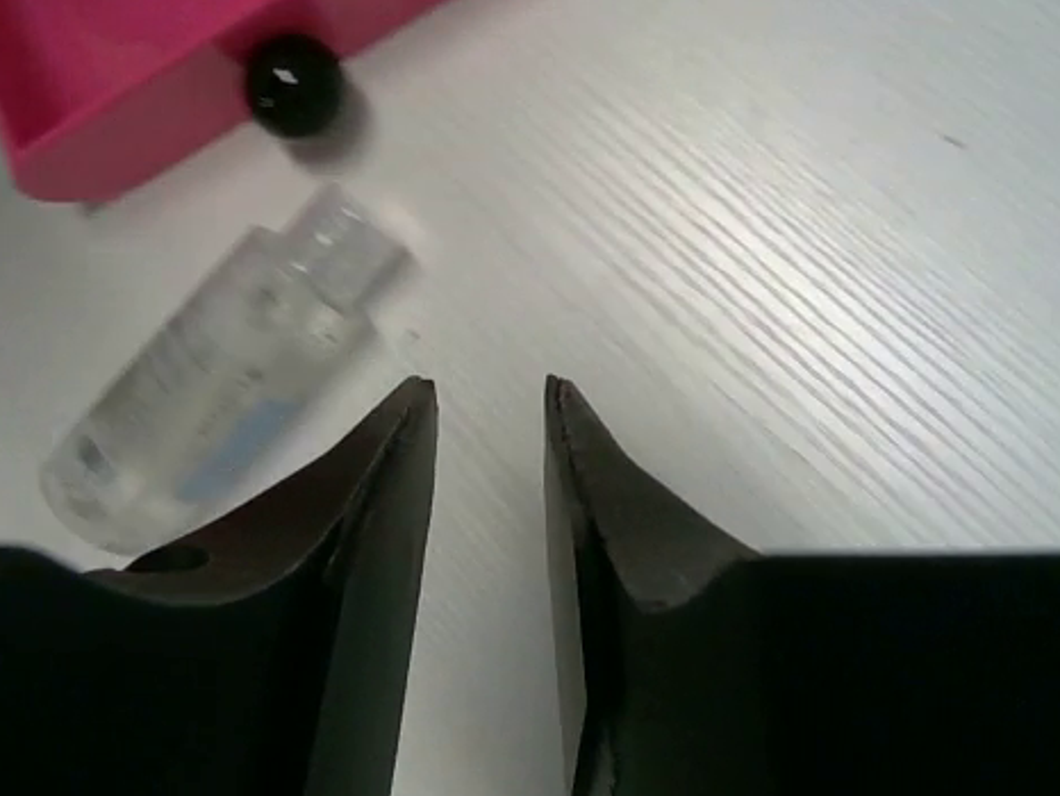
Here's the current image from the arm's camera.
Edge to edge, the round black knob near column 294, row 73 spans 1.0 inches.
